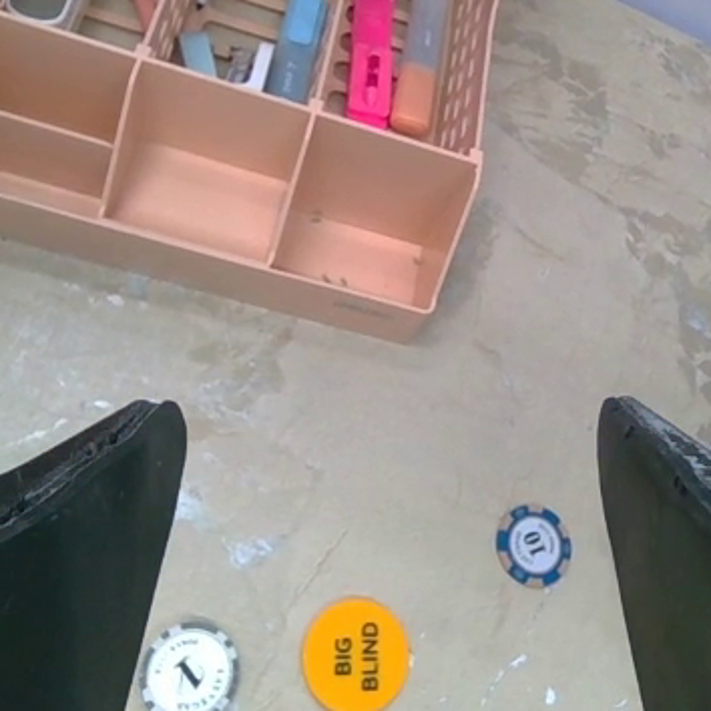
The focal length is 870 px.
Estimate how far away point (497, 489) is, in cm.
43.9
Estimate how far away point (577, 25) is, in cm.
61.1
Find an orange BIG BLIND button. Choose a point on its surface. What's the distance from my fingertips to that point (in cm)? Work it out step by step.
Where the fingertips would meet: at (387, 419), depth ≈ 14.8 cm
Orange BIG BLIND button: at (358, 637), depth ≈ 38.6 cm
Ahead = object depth - fingertip depth = 38.6 - 14.8 = 23.8 cm
Right of the fingertips ≈ -2.5 cm
Down from the fingertips ≈ 13.8 cm
Distance = √(ahead² + right² + down²) = √(23.8² + (-2.5)² + 13.8²) = 27.6 cm
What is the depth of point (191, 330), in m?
0.425
